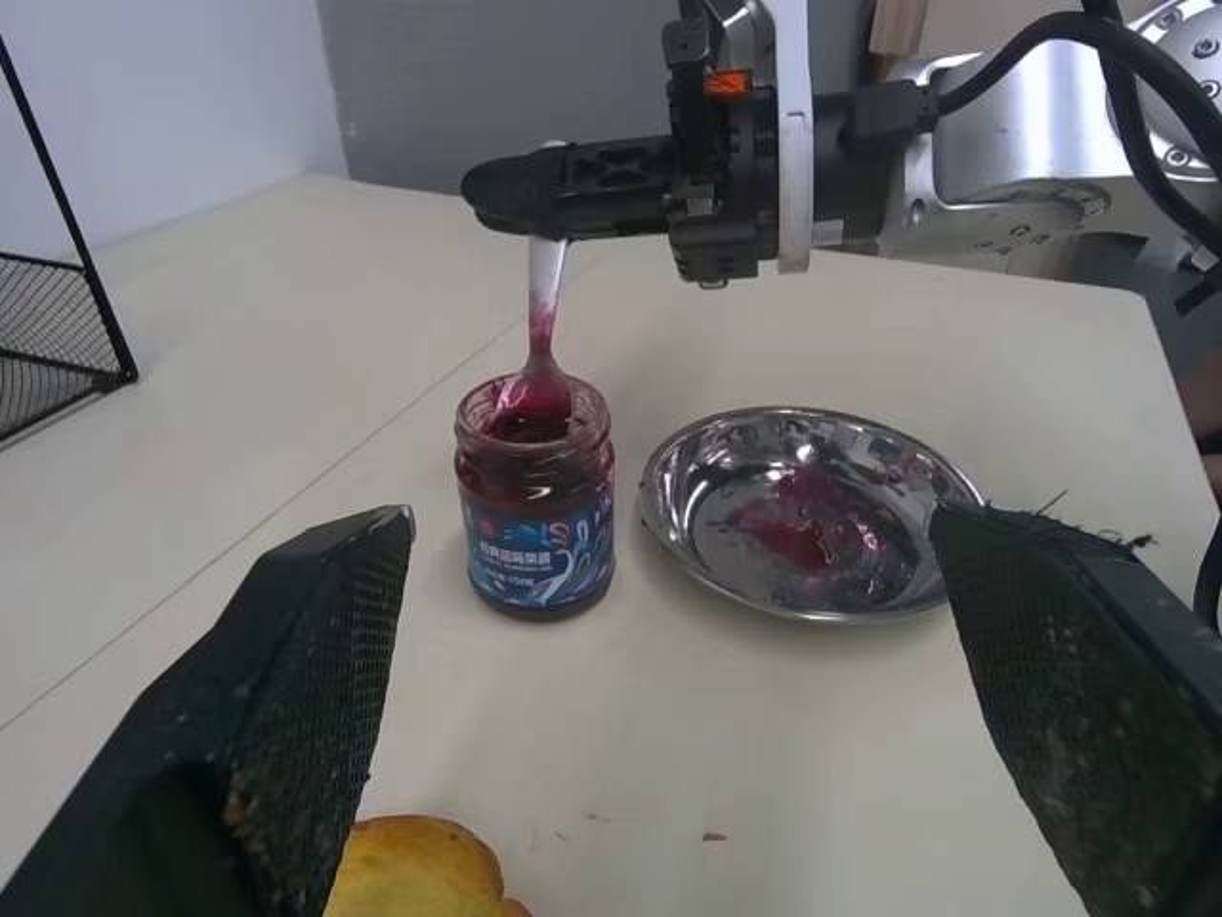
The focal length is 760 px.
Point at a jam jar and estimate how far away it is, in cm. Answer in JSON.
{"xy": [535, 501], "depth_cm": 24.7}
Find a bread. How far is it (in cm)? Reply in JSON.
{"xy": [411, 872], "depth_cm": 18.4}
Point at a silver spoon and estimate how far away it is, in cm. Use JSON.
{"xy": [545, 304], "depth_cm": 26.2}
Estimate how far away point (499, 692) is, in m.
0.25
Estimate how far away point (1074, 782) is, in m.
0.07
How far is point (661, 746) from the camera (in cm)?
23.7
